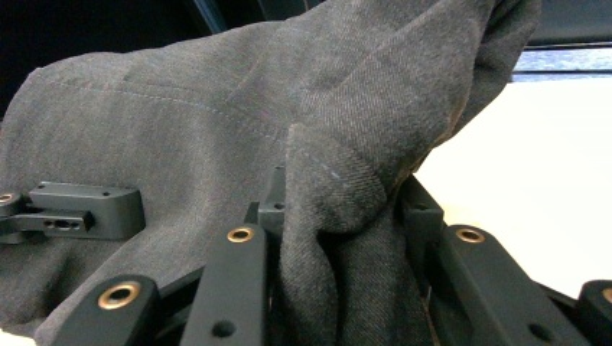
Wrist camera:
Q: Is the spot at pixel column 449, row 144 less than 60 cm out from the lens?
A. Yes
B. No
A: A
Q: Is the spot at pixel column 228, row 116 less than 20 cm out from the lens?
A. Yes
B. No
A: A
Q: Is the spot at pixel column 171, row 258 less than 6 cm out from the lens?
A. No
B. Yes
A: A
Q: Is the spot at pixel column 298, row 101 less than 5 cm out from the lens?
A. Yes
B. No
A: B
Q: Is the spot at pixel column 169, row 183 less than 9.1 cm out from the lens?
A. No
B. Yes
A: A
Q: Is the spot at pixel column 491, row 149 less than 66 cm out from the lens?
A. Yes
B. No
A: A
